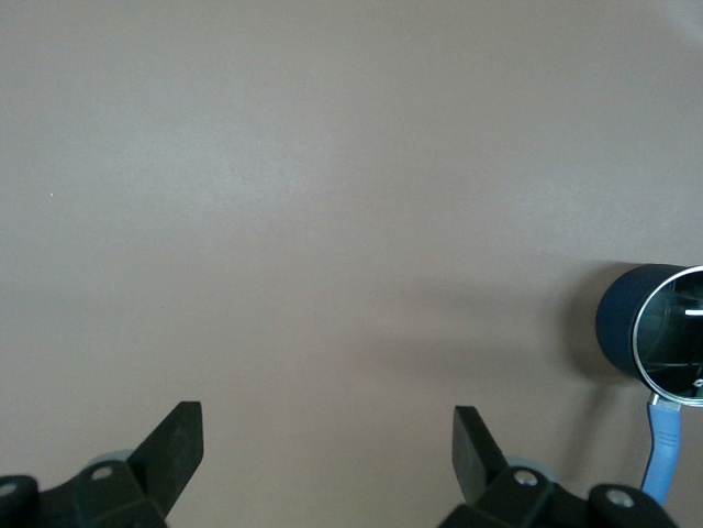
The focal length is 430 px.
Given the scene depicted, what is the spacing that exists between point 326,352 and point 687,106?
580 millimetres

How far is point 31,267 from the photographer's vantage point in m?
0.571

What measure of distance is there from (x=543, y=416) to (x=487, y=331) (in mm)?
149

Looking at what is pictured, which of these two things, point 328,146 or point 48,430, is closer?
point 328,146

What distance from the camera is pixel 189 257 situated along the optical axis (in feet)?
1.877

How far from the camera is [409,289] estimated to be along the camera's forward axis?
579mm

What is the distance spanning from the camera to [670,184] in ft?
1.860

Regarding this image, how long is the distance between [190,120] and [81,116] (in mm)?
142

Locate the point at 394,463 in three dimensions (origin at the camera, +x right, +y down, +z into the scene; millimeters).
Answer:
(57, 278, 605)

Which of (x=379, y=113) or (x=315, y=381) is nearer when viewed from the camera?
(x=379, y=113)

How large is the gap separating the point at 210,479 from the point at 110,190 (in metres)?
0.423

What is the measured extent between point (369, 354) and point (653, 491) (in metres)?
0.378

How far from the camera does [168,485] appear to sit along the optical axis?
0.126 m

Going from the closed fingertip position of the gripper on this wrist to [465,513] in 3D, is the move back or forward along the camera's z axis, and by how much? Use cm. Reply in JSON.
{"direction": "back", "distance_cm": 7.8}

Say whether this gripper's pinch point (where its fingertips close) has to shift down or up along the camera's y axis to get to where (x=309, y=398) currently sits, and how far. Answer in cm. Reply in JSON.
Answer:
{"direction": "down", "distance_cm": 11.9}

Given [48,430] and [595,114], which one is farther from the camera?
[48,430]

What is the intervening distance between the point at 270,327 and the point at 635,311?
45.6 cm

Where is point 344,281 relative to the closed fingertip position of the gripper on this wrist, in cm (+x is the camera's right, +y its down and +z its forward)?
(-0.4, -4.6, 41.3)

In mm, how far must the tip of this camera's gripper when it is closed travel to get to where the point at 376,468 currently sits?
495

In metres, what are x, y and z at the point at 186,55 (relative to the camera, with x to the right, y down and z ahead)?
(-0.218, -0.275, 0.545)

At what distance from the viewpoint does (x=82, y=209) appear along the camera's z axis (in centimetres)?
56.4

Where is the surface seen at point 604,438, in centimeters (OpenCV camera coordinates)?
(35.7, 24.2, 60.3)

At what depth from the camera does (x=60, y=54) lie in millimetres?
543

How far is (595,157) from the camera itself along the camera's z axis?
56.3 cm

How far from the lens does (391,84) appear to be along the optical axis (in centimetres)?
55.1
